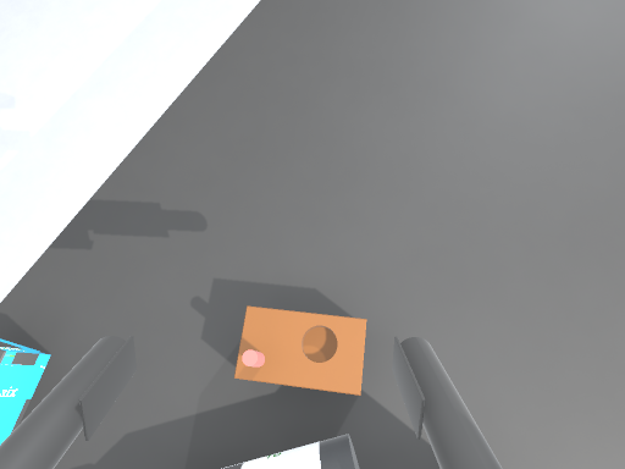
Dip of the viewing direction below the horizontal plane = 69 degrees
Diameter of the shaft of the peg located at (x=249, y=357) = 8 millimetres
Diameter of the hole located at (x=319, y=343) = 19 millimetres
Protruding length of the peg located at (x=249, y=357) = 17 millimetres
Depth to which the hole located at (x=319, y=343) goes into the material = 7 millimetres
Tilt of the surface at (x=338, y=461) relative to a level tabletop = 41 degrees
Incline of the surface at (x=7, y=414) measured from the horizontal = 90 degrees
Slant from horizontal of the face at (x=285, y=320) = 0 degrees
